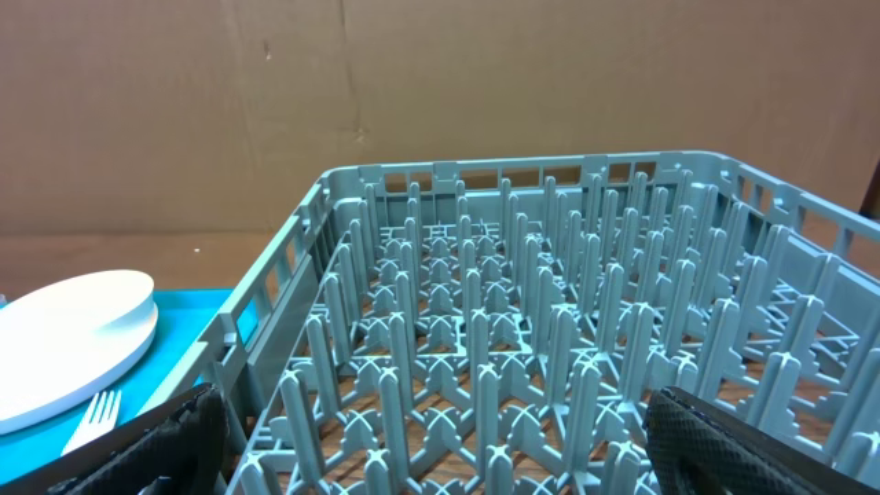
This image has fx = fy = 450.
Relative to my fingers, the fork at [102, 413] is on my left.
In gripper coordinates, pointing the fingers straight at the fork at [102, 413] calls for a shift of 249 millimeters left and 179 millimeters down.
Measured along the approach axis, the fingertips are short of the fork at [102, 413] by 173 millimeters.
